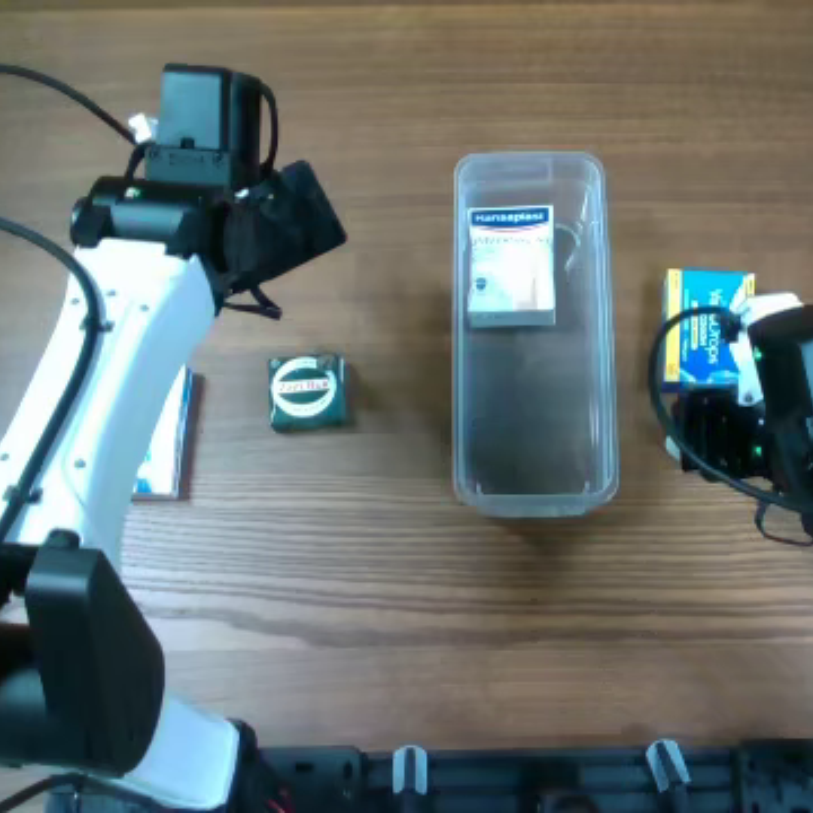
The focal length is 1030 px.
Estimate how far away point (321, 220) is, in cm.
75.2
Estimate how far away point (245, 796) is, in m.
0.697
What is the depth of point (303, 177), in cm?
75.4
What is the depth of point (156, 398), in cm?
51.8
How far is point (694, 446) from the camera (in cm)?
75.8
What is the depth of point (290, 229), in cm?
73.1
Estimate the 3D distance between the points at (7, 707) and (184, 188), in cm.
27.5
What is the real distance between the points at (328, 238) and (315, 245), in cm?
2.2
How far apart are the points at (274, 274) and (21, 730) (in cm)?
37.4
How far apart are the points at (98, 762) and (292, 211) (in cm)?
40.6
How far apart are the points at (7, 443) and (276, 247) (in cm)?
30.9
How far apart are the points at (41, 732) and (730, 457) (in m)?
0.479
